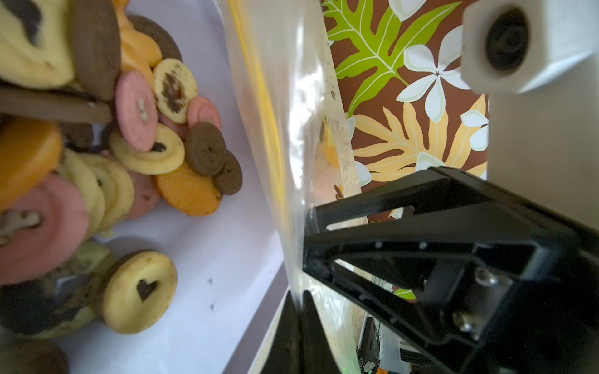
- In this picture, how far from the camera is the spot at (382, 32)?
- 41.9 cm
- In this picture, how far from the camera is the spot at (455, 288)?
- 8.4 cm
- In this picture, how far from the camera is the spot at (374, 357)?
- 36.1 cm
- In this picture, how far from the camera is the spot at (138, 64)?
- 9.2 cm
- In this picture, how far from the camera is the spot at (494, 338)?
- 7.9 cm
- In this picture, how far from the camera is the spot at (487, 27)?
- 8.5 cm
